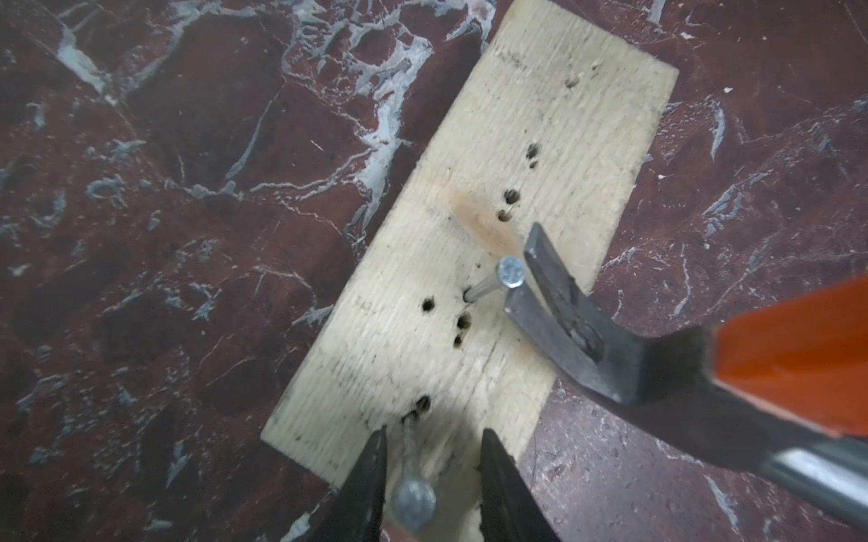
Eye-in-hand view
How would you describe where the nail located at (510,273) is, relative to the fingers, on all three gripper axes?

Right by 0.7 inches, up by 2.2 inches, back by 0.1 inches

